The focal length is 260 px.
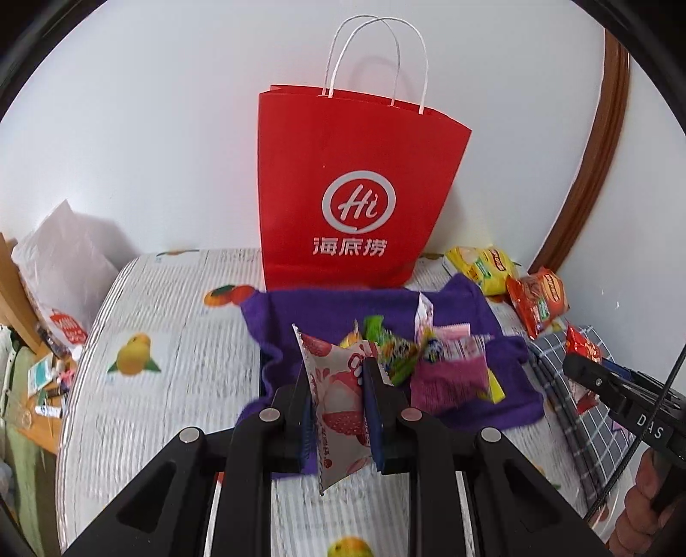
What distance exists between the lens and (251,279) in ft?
1.30

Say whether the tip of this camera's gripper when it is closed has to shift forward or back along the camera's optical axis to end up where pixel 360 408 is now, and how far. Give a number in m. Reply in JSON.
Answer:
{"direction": "back", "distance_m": 0.027}

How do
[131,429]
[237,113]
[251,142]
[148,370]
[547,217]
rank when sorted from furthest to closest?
[547,217] → [251,142] → [237,113] → [148,370] → [131,429]

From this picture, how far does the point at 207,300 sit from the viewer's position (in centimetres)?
35.1

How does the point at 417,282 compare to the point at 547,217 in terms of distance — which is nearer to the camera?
the point at 417,282

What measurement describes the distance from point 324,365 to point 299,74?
14.23 inches

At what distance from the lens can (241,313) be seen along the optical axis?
1.125 ft

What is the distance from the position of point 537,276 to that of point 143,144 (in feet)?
2.42

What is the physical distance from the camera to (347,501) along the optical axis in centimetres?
19.6

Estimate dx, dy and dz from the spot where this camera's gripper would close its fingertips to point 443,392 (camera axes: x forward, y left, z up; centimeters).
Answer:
(12.4, -11.3, -6.7)

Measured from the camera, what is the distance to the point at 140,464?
17.3 cm

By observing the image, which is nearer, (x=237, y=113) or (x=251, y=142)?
(x=237, y=113)

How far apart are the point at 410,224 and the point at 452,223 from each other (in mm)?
216

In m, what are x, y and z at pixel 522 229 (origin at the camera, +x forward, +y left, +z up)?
(0.509, -0.444, 0.166)

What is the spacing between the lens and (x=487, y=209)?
462 millimetres

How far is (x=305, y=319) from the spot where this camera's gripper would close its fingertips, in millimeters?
208

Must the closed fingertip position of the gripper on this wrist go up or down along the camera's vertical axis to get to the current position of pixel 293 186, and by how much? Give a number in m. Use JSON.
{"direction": "up", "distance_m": 0.153}

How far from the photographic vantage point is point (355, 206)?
0.944 ft

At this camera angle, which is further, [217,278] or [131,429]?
[217,278]

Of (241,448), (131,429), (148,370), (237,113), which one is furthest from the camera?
(237,113)

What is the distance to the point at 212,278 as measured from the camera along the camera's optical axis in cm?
38.4

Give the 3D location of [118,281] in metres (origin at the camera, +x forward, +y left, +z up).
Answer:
(0.342, 0.384, 0.028)

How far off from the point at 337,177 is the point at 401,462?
0.26 meters

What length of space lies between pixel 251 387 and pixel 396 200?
27.0cm

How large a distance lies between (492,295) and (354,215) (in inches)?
13.19

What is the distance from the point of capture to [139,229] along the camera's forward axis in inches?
14.56

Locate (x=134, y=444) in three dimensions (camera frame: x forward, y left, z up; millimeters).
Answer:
(187, 221, -159)
